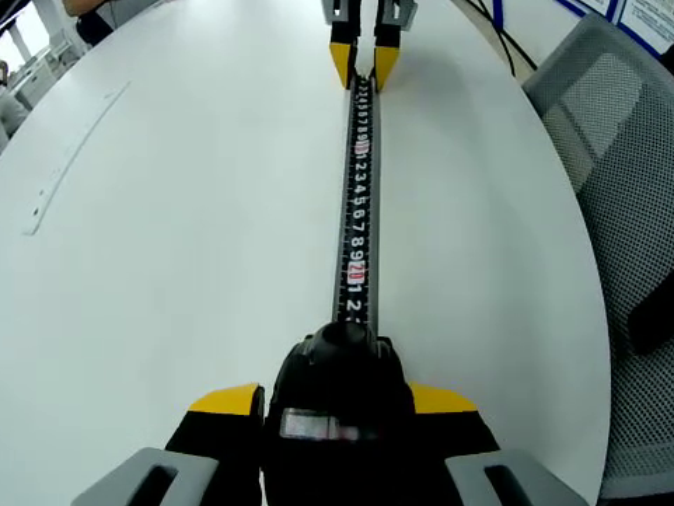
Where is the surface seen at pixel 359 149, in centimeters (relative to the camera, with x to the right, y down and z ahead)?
(1.7, -8.1, 22.1)

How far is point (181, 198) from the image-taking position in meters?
0.219

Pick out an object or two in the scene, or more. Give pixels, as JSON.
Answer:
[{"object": "grey mesh chair", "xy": [667, 233]}]

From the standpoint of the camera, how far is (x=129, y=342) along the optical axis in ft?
0.550

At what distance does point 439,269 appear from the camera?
0.598 feet

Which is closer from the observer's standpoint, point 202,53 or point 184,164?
point 184,164

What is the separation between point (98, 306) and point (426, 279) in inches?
9.90

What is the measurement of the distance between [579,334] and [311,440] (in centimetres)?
20.1

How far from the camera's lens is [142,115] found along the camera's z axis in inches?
11.34

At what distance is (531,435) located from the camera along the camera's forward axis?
0.131m

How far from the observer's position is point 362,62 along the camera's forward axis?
0.970 ft

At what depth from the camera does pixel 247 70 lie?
30.5cm

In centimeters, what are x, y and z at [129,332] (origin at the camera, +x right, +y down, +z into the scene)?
(-15.0, 5.8, 17.1)

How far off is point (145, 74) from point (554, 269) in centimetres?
60.0

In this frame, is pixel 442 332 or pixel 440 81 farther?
pixel 440 81

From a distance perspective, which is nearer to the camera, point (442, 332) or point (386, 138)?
point (442, 332)

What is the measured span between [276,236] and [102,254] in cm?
16.6

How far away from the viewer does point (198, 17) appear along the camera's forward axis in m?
0.477
